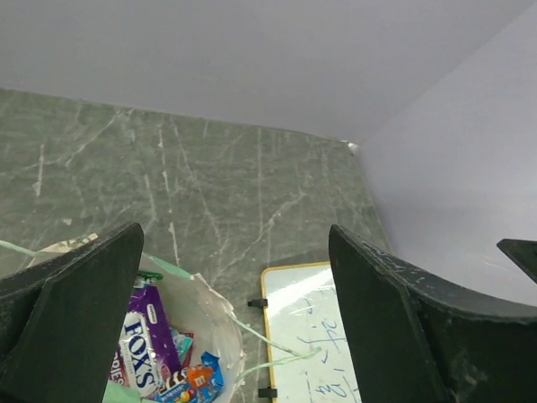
purple packet position in the image	(146, 336)
